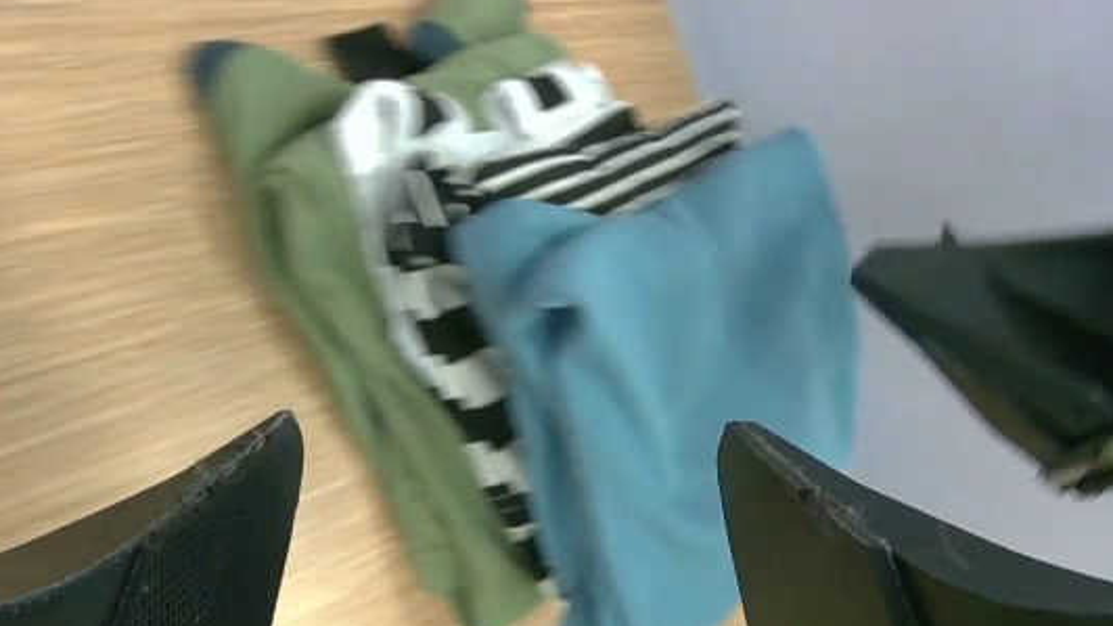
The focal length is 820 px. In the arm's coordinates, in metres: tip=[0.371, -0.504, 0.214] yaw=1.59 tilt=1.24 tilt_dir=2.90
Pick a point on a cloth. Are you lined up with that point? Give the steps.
Cloth: at (666, 323)
Where the gripper would land, going straight down: (203, 504)
Gap right in the image ≈ 0.118 m
Gap up in the image ≈ 0.061 m
Image right, in the arm's axes = (cos(yaw), sin(yaw)) = (cos(1.59), sin(1.59)) = (-0.019, 1.000)
Image up, in the arm's axes = (-sin(yaw), cos(yaw)) = (-1.000, -0.019)
Move = gap right × image right + gap up × image up = 0.118 × (-0.019, 1.000) + 0.061 × (-1.000, -0.019) = (-0.063, 0.117) m
Goal = tip + move = (0.371, -0.504) + (-0.063, 0.117) = (0.308, -0.387) m
Distance to move = √((-0.063)² + 0.117²) = 0.133 m
Lined up (within 0.02 m)? 0.133 ≥ 0.02, so no
